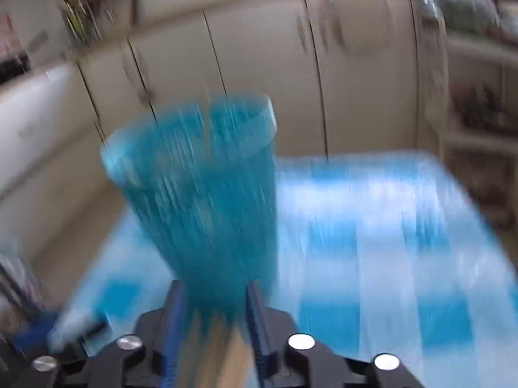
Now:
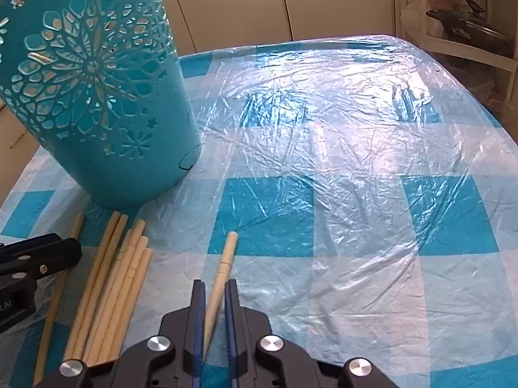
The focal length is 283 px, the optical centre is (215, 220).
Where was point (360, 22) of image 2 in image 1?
[388, 114]
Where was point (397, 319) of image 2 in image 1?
hidden
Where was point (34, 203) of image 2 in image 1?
[124, 285]
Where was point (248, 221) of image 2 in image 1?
[317, 325]
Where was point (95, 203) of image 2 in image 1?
[192, 298]
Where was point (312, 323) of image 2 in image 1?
hidden
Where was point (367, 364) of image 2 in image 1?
on the gripper
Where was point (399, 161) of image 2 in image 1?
[415, 281]
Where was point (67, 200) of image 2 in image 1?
[163, 290]
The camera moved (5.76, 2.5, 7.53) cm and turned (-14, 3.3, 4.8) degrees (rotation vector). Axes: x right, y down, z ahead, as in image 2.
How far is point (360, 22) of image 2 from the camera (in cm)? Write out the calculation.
In image 1: (388, 114)
Lens distortion: too large to triangulate
Estimated depth: about 65.1 cm
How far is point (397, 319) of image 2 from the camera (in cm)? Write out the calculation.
In image 1: hidden, so can't triangulate
Estimated depth: about 9.7 cm
